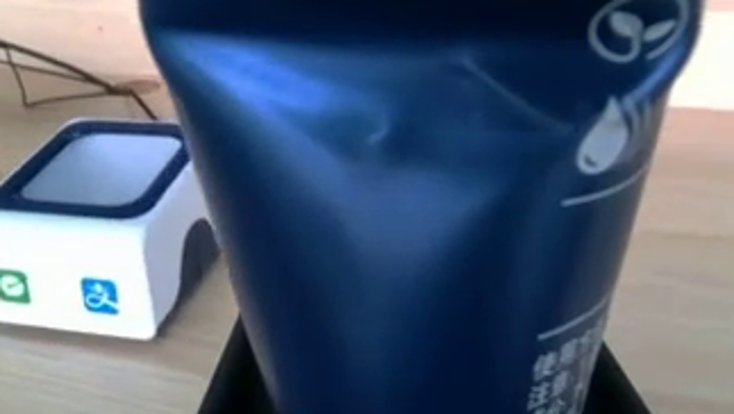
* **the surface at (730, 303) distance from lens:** 13.3 in.
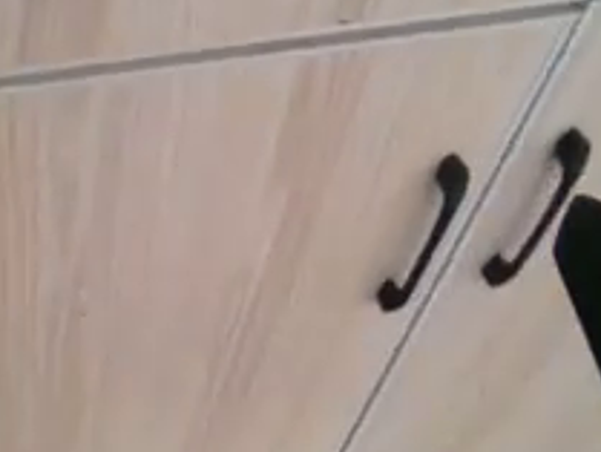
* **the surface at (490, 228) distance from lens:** 22.8 in.
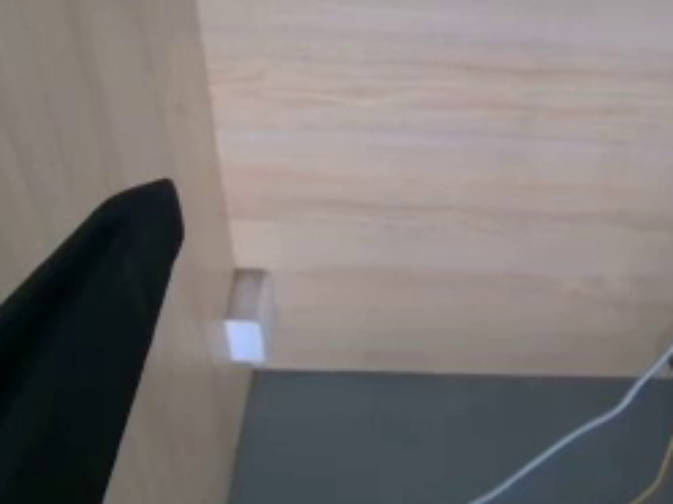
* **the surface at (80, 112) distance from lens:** 24.0 in.
